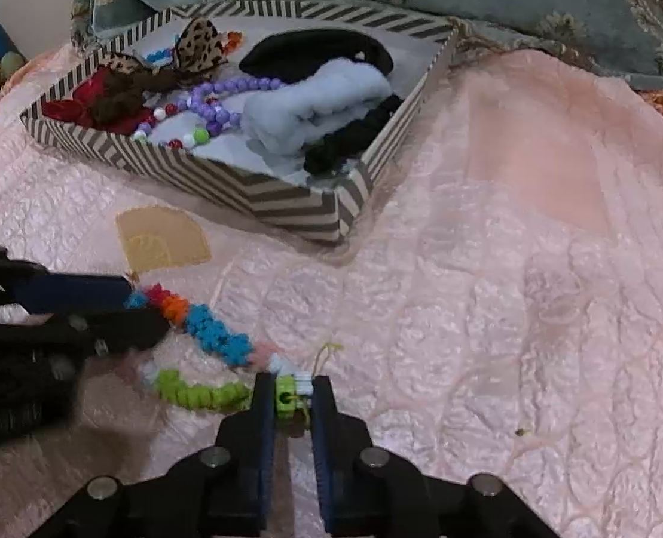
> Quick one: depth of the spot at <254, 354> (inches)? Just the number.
5.3
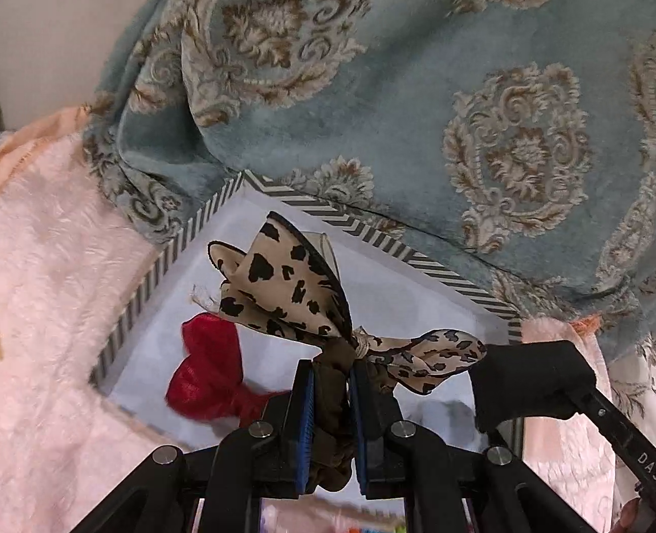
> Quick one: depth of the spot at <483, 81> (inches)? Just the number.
9.8
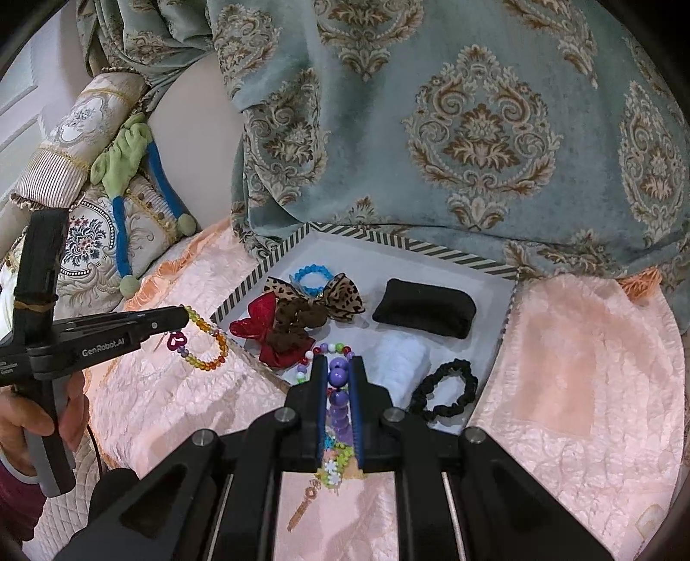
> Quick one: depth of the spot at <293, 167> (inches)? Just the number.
16.5
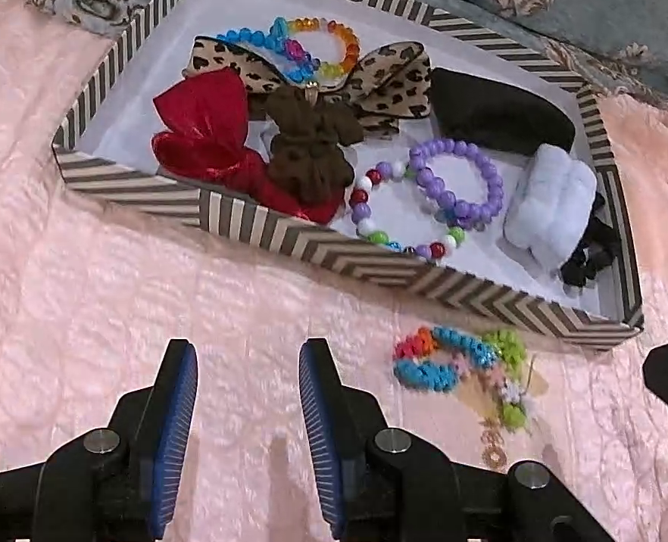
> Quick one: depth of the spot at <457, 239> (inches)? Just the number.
9.8
